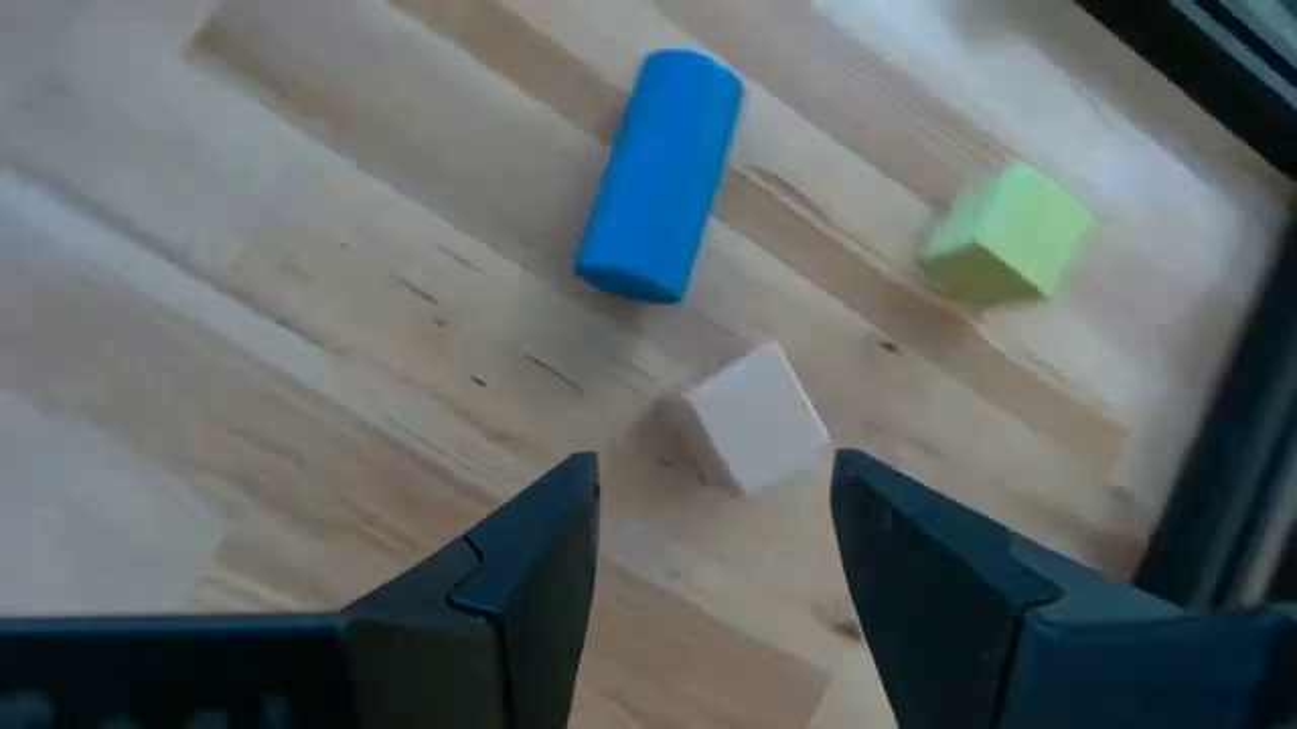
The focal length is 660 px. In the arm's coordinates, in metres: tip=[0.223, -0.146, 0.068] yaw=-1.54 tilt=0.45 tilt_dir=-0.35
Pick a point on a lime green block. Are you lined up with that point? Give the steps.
Lime green block: pixel (998, 256)
Where the gripper would land: (649, 445)
Error right in the image ≈ 0.097 m
Error up in the image ≈ 0.053 m
Image right, in the arm's axes = (cos(yaw), sin(yaw)) = (cos(-1.54), sin(-1.54)) = (0.031, -1.000)
Image up, in the arm's axes = (-sin(yaw), cos(yaw)) = (1.000, 0.031)
Move = error right · image right + error up · image up = 0.097 · (0.031, -1.000) + 0.053 · (1.000, 0.031) = (0.056, -0.095) m
Target = tip + move = (0.223, -0.146) + (0.056, -0.095) = (0.279, -0.241) m
Length of the move = √(0.056² + (-0.095)²) = 0.110 m
Lined up (within 0.02 m)? 0.110 ≥ 0.02, so no
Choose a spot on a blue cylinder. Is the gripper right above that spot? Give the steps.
Blue cylinder: pixel (641, 241)
Where the gripper would land: (649, 445)
Error right in the image ≈ -0.006 m
Error up in the image ≈ 0.052 m
Image right, in the arm's axes = (cos(yaw), sin(yaw)) = (cos(-1.54), sin(-1.54)) = (0.031, -1.000)
Image up, in the arm's axes = (-sin(yaw), cos(yaw)) = (1.000, 0.031)
Move = error right · image right + error up · image up = -0.006 · (0.031, -1.000) + 0.052 · (1.000, 0.031) = (0.052, 0.008) m
Target = tip + move = (0.223, -0.146) + (0.052, 0.008) = (0.275, -0.138) m
Length of the move = √(0.052² + 0.008²) = 0.053 m
Lined up (within 0.02 m)? 0.053 ≥ 0.02, so no
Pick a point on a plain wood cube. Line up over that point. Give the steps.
Plain wood cube: pixel (754, 432)
Where the gripper would land: (649, 445)
Error right in the image ≈ 0.023 m
Error up in the image ≈ 0.004 m
Image right, in the arm's axes = (cos(yaw), sin(yaw)) = (cos(-1.54), sin(-1.54)) = (0.031, -1.000)
Image up, in the arm's axes = (-sin(yaw), cos(yaw)) = (1.000, 0.031)
Move = error right · image right + error up · image up = 0.023 · (0.031, -1.000) + 0.004 · (1.000, 0.031) = (0.005, -0.023) m
Target = tip + move = (0.223, -0.146) + (0.005, -0.023) = (0.228, -0.169) m
Length of the move = √(0.005² + (-0.023)²) = 0.024 m
Lined up already (within 0.02 m)? 0.024 ≥ 0.02, so no
